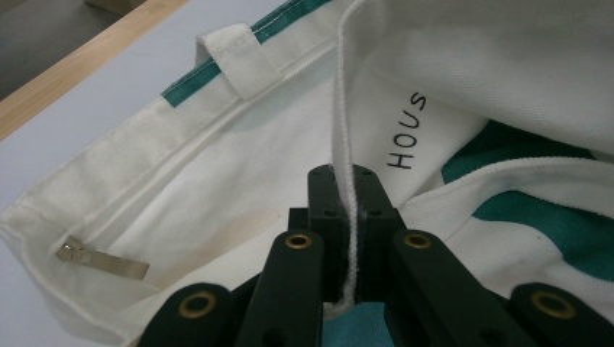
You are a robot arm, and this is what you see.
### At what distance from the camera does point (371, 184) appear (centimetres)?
Close to 9.5 centimetres.

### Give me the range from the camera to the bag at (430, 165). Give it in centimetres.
It's roughly 17.0 centimetres from the lens.

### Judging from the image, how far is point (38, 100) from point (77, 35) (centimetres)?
Straight line: 145.7 centimetres.

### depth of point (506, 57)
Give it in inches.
4.9 inches or so.

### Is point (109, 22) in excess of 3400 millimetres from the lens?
No.

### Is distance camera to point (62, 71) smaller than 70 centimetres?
Yes.

